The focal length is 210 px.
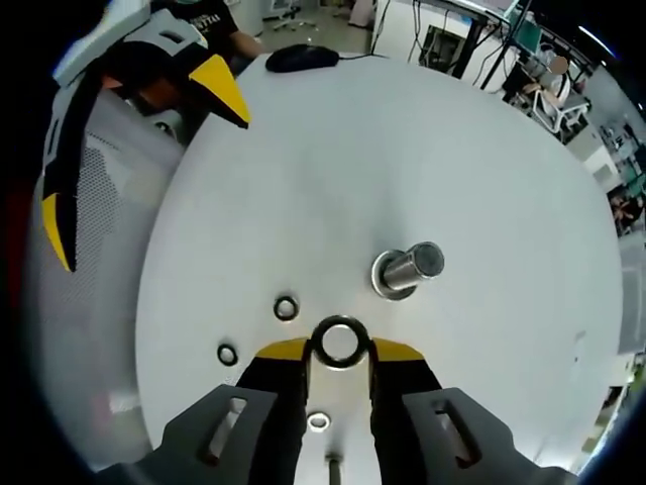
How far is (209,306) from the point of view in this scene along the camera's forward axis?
146mm

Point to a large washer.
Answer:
(316, 341)

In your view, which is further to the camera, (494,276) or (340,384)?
(494,276)

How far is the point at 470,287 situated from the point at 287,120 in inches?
9.54

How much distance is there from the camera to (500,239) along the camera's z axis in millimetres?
165

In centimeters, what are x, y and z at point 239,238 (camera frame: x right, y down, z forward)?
(-7.4, -0.6, 16.2)

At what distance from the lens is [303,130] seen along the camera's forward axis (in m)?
0.194

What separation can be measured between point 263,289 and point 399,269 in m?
0.097

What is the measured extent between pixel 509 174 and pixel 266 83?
34.5 centimetres

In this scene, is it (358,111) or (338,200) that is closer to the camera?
(338,200)

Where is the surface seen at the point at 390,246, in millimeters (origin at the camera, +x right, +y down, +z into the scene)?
(45, -1, 161)

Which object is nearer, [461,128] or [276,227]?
[276,227]

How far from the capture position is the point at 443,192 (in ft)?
0.580

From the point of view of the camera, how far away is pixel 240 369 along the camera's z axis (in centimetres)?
13.3

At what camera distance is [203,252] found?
0.158 metres

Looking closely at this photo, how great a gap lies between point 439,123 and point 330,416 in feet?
1.040

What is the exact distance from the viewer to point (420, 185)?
7.00 inches

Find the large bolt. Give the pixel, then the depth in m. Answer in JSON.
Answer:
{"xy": [409, 269], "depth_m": 0.099}

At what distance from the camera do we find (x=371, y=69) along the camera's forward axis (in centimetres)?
23.8
